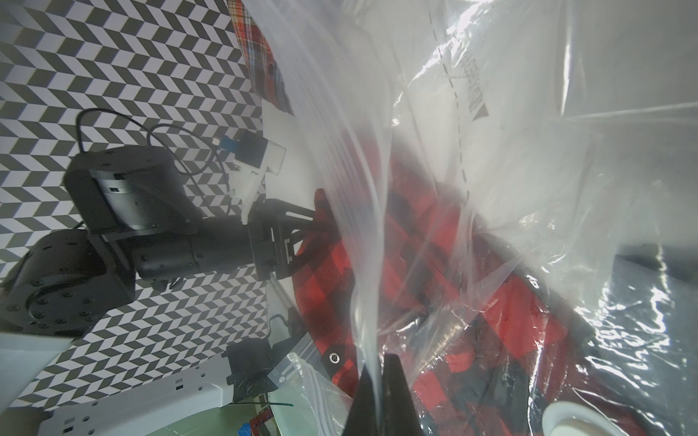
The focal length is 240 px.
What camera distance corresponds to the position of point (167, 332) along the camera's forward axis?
61.4 centimetres

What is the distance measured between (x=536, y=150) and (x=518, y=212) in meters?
0.041

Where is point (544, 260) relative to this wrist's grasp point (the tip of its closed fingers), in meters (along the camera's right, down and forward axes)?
(0.123, -0.027, 0.070)

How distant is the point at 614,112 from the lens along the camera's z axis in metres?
0.126

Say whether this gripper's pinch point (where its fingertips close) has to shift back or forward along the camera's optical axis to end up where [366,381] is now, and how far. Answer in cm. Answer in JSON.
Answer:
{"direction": "back", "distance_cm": 1.9}

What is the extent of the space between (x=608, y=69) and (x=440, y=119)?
98 millimetres

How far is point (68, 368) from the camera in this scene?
0.508 meters

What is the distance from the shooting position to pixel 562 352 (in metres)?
0.157

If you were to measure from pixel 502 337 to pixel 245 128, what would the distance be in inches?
24.02

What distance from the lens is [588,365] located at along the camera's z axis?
147 mm

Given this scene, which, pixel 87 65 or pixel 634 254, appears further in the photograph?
pixel 87 65

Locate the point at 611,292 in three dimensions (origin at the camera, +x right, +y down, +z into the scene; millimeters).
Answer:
(146, 37, 138)

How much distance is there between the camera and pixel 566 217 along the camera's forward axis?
0.151 m

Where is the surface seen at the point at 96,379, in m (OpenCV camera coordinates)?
(-0.583, 0.329, 0.549)

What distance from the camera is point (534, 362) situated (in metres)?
0.167

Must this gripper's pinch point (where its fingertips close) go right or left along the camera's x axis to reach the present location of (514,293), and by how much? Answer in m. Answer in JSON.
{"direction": "right", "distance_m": 0.111}

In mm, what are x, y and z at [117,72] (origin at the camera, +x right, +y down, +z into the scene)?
(-401, -236, 412)

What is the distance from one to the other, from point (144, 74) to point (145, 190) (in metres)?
0.371

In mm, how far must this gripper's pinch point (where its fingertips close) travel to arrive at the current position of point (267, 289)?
704

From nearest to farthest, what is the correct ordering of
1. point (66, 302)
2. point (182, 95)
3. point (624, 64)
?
point (624, 64), point (66, 302), point (182, 95)

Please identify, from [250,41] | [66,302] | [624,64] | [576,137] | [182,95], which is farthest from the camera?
[182,95]

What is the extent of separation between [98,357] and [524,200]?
825mm

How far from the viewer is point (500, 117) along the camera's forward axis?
0.562 feet

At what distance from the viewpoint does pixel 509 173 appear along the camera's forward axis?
0.574 ft

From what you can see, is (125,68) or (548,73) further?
(125,68)

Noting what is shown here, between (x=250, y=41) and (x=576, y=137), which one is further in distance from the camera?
(x=250, y=41)

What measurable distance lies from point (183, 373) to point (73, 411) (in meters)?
0.119
